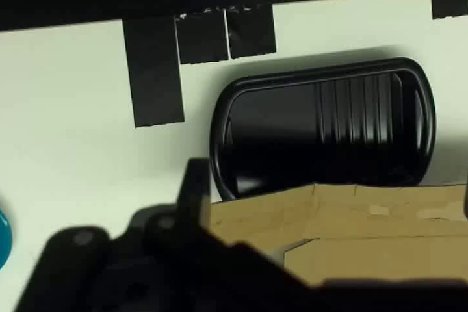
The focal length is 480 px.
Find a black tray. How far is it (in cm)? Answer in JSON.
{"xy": [327, 125], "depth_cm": 53.3}
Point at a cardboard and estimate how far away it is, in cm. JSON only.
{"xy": [348, 232], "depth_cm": 45.8}
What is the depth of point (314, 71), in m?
0.495
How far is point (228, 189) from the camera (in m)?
0.492
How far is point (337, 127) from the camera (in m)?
0.535
